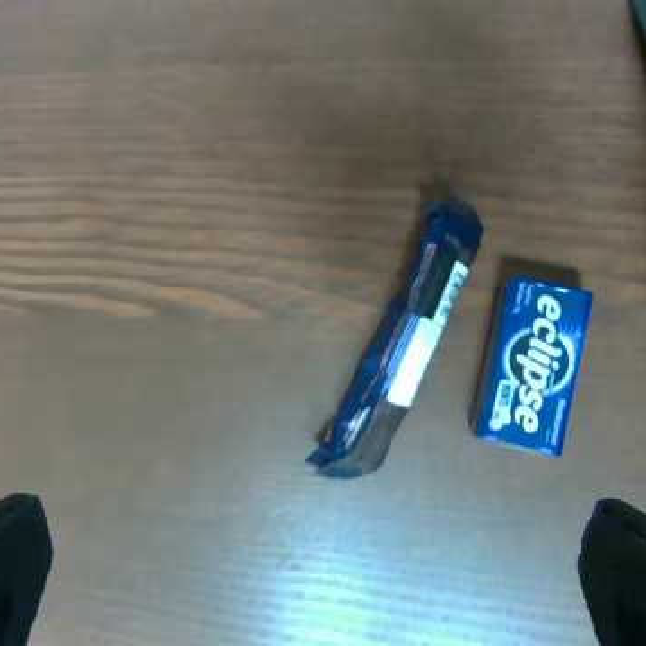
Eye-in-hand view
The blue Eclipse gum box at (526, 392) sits 0.195 meters from the gripper's fingertips.
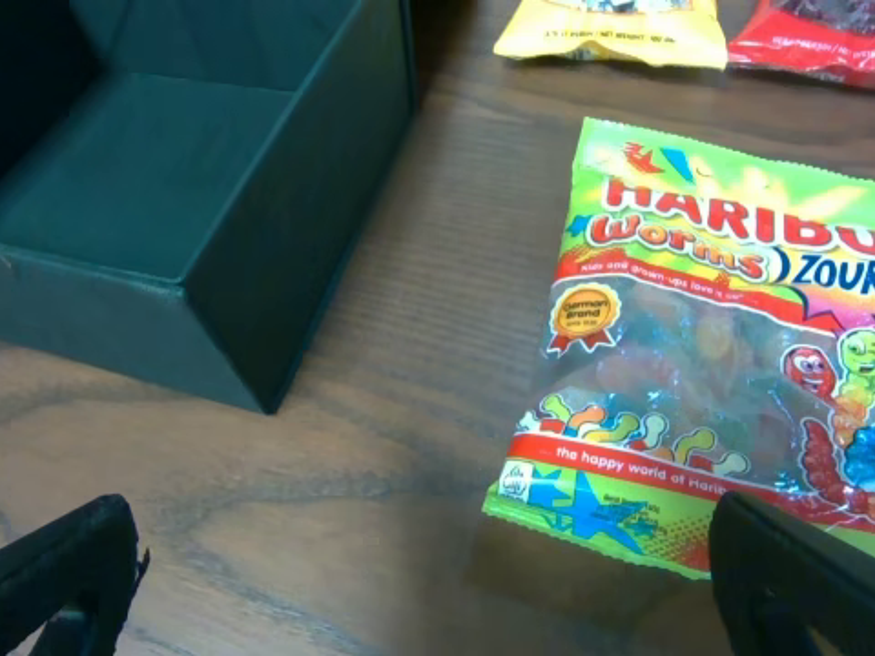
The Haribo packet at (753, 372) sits 0.151 meters from the gripper's fingertips.
